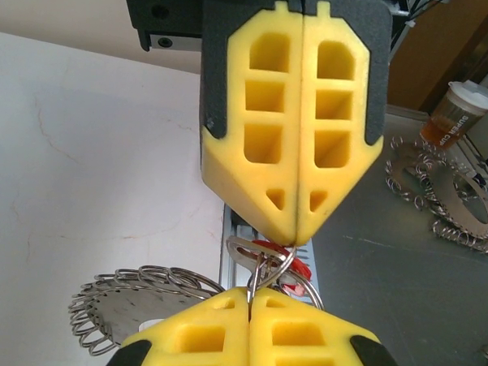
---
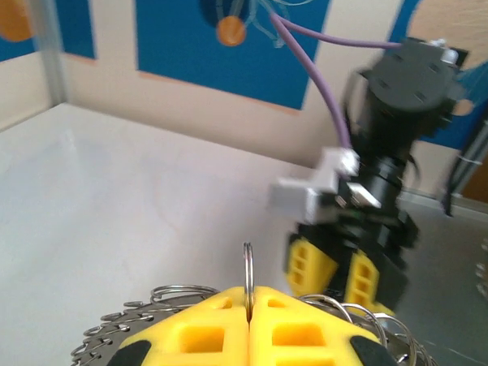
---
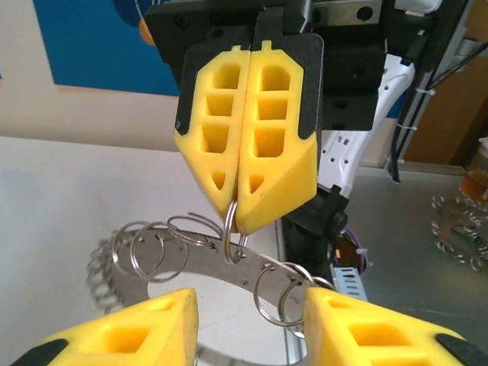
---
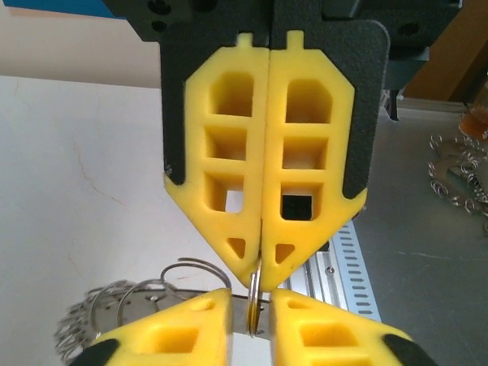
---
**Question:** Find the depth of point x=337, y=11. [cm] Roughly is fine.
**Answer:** Looks like 7 cm.

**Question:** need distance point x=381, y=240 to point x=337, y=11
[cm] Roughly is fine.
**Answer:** The distance is about 46 cm.

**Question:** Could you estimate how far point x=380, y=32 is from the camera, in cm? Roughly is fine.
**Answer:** Around 7 cm.

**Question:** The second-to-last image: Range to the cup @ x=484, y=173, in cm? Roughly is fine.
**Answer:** 68 cm.

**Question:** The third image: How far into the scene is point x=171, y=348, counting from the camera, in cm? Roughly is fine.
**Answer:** Maybe 7 cm.

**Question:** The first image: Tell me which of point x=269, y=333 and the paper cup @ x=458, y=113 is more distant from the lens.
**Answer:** The paper cup @ x=458, y=113 is further.

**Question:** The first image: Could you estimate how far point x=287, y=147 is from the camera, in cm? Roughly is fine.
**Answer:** It's 9 cm away.

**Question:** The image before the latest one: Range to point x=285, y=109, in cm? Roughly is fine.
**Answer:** Depth: 11 cm.

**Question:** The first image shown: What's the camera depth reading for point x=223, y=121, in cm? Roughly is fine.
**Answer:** Around 8 cm.

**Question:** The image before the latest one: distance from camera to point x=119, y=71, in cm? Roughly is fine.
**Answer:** Depth: 68 cm.

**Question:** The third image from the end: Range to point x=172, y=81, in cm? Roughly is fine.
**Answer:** Roughly 78 cm.

